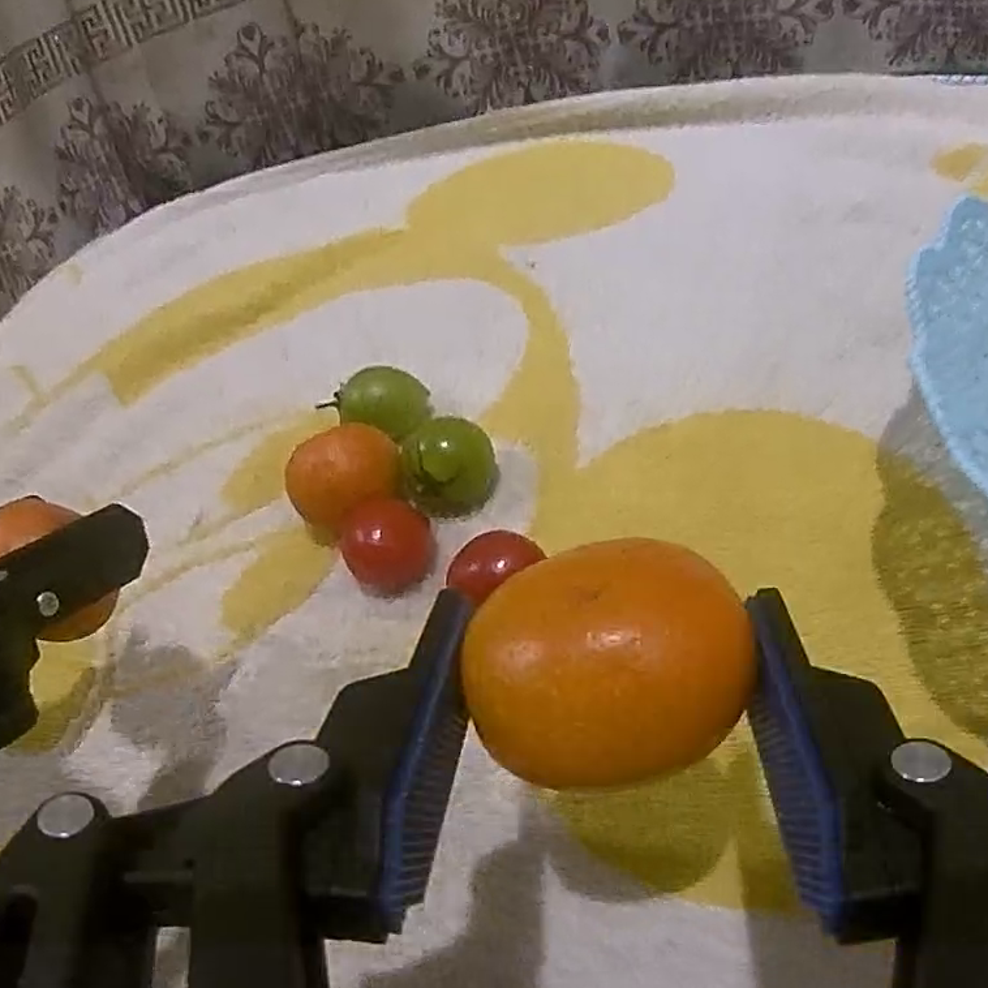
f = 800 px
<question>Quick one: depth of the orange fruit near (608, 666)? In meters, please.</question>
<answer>0.099 m</answer>
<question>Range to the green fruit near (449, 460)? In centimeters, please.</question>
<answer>24.2 cm</answer>
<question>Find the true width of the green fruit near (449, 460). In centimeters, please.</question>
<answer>2.9 cm</answer>
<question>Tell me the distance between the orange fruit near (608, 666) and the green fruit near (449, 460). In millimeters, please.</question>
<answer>151 mm</answer>
